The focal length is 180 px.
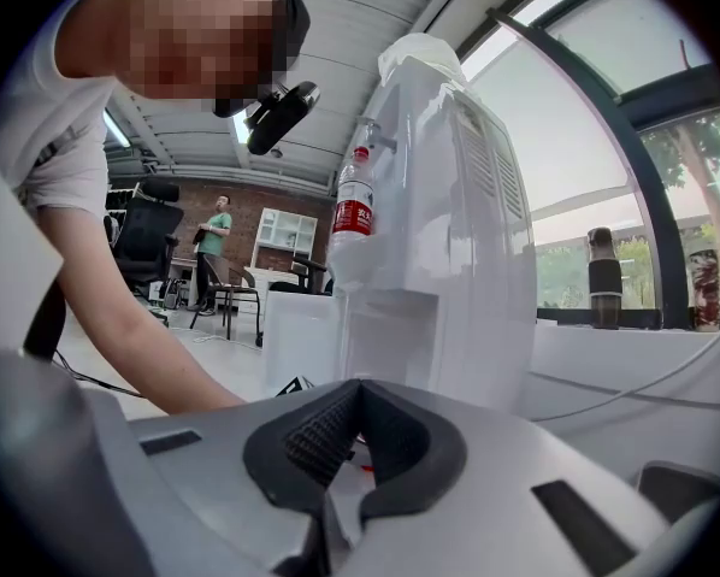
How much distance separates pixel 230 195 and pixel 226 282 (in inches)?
101.94

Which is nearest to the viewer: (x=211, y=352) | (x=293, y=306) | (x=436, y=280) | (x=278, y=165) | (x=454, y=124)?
(x=436, y=280)

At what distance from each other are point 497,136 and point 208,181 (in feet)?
15.188

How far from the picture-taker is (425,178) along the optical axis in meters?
0.155

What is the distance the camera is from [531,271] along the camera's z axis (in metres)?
0.229

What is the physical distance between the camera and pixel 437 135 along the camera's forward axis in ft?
0.555

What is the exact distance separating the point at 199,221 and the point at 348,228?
162.89 inches

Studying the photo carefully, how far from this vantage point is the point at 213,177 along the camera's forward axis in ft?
8.918

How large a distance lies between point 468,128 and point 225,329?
203.4 centimetres

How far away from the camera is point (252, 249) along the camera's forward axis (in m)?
3.092

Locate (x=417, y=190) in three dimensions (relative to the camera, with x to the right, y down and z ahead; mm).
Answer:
(52, -89, 150)

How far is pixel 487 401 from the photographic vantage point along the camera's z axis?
181 mm

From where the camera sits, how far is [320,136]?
233.6 cm

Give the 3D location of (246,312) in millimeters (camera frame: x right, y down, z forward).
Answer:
(-1698, 361, 2481)

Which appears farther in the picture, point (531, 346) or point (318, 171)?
point (318, 171)

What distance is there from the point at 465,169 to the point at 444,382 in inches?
9.58

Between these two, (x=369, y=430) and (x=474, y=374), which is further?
(x=474, y=374)

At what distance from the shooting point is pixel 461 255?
0.166m

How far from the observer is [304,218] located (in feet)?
10.556

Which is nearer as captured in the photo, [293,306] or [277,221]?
[293,306]

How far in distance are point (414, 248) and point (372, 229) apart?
164 millimetres

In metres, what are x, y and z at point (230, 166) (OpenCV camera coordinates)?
(-2.711, -2.521, 2.940)

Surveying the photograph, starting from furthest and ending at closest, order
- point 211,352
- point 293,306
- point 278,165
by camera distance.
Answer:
point 278,165 > point 211,352 > point 293,306
